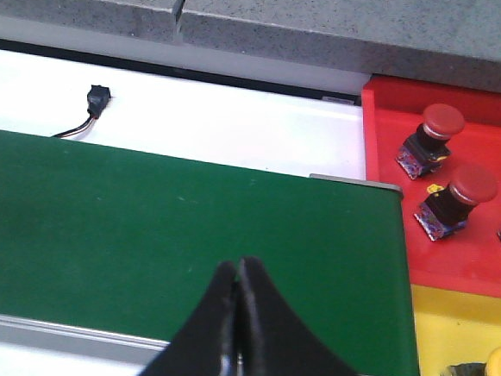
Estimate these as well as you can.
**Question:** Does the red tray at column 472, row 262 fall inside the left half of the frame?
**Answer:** no

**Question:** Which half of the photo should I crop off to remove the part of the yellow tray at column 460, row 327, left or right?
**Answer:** right

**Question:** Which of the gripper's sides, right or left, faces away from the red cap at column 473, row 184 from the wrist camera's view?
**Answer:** left

